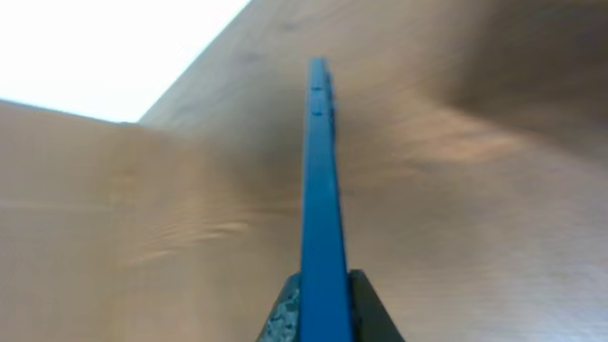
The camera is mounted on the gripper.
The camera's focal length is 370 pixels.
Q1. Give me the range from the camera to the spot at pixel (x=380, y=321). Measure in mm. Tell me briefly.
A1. Measured from the camera, the spot at pixel (x=380, y=321) is 68 millimetres away.

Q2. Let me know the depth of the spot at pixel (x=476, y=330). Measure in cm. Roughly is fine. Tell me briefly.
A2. The spot at pixel (x=476, y=330) has a depth from the camera of 24 centimetres.

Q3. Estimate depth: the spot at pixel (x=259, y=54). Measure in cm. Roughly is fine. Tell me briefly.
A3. The spot at pixel (x=259, y=54) appears at a camera distance of 51 centimetres.

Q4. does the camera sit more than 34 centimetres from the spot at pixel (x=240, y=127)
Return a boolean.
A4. true

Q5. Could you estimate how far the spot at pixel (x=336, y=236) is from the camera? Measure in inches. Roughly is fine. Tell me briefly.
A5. Along the camera's viewing axis, the spot at pixel (x=336, y=236) is 3 inches out.

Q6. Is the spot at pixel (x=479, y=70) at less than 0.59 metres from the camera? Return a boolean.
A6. true

